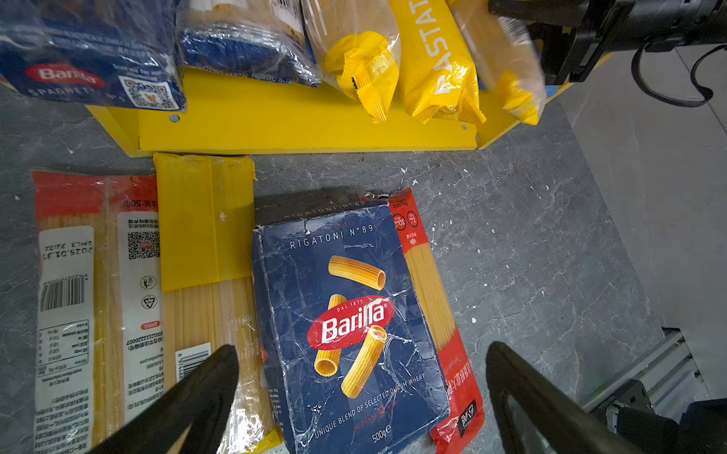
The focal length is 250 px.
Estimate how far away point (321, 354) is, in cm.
21.8
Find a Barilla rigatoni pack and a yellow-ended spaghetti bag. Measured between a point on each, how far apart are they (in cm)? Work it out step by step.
Barilla rigatoni pack: pixel (354, 377), depth: about 22.3 cm
Yellow-ended spaghetti bag: pixel (352, 27), depth: about 16.5 cm
Gap in the image plane: about 24.7 cm
Depth gap = 22.3 - 16.5 = 5.8 cm
Distance = sqrt(gap in the image plane^2 + depth gap^2) = sqrt(24.7^2 + 5.8^2) = 25.4 cm
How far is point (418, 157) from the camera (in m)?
0.41
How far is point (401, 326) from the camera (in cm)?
25.0
